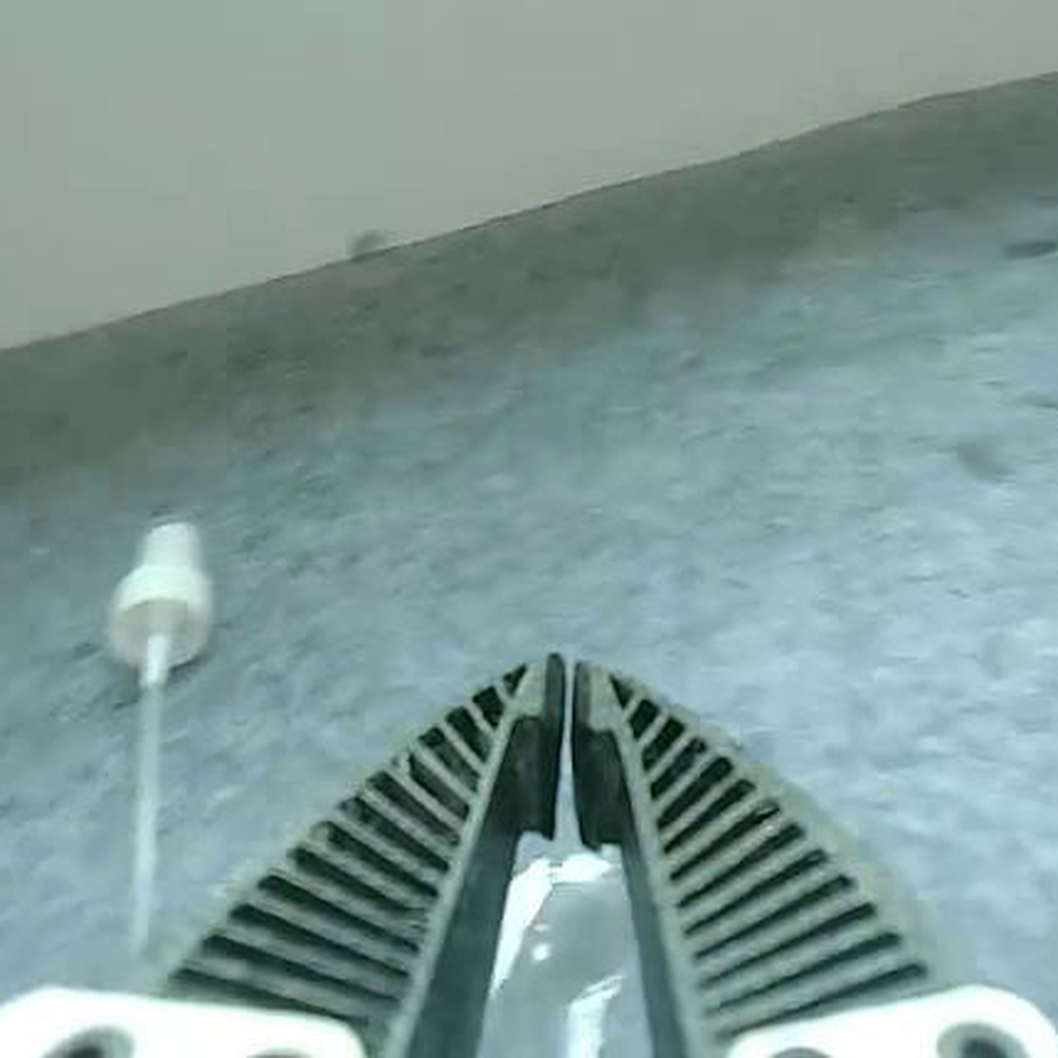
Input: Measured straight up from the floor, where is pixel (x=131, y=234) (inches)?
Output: 1.2 in.
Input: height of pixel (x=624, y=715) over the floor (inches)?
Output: 4.2 in.
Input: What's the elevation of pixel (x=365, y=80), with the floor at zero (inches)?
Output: 2.5 in.
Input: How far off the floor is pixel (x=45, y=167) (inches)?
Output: 2.4 in.
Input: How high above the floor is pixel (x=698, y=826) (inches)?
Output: 4.4 in.
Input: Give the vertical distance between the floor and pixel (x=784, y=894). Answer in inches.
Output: 4.6 in.
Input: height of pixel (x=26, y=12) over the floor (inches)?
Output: 4.4 in.
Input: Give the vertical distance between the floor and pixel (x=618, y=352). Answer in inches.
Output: 0.0 in.
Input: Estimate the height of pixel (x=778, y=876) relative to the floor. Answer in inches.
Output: 4.5 in.
